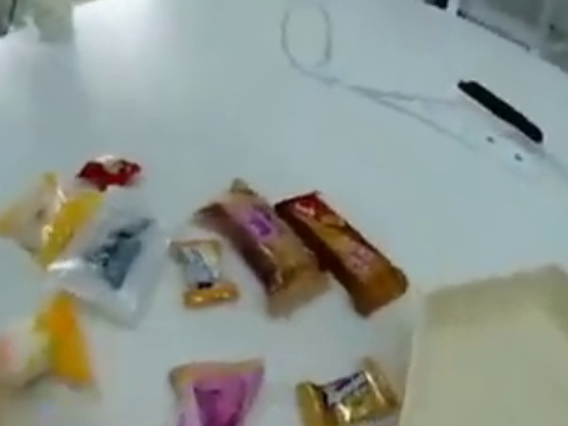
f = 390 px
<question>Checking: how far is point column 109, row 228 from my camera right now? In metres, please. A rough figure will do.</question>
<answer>0.20</answer>
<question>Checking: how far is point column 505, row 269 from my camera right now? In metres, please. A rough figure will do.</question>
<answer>0.24</answer>
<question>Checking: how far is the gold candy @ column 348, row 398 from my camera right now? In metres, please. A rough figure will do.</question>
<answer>0.16</answer>
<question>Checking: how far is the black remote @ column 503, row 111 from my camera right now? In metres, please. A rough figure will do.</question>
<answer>0.39</answer>
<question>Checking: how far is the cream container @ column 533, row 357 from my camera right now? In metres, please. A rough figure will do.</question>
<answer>0.19</answer>
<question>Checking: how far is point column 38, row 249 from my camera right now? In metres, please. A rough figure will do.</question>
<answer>0.19</answer>
